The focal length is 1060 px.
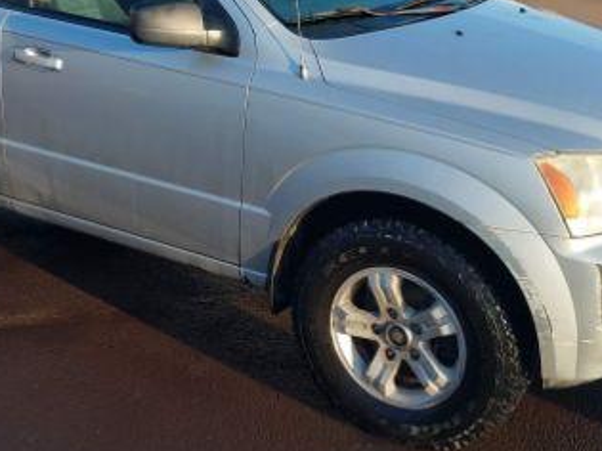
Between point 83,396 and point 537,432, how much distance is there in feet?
5.25

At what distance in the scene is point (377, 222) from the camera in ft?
11.3

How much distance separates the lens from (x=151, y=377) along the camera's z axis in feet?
13.2

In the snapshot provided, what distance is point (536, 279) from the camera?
10.4 ft

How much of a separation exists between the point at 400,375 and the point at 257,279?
0.59m

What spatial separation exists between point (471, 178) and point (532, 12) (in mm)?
1512

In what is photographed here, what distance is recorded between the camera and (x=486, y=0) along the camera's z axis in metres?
4.45

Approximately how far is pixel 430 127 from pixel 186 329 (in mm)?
1623

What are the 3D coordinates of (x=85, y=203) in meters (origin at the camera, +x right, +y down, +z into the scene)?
(-0.85, -0.09, 4.17)

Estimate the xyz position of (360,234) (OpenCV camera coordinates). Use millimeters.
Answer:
(190, 26, 3447)

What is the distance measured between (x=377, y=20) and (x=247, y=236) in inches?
36.9

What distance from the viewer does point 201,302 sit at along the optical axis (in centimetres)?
466

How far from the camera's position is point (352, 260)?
3493 mm

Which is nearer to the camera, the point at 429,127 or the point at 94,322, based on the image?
the point at 429,127

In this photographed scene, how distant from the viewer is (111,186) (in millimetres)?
4032

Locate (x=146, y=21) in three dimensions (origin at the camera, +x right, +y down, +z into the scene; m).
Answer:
(-0.53, -0.69, 3.55)

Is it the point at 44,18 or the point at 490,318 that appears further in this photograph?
the point at 44,18

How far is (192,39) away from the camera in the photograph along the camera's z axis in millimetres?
3578

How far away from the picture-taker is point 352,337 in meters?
3.64

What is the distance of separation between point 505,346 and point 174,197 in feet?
4.28

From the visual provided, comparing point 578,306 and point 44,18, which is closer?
point 578,306
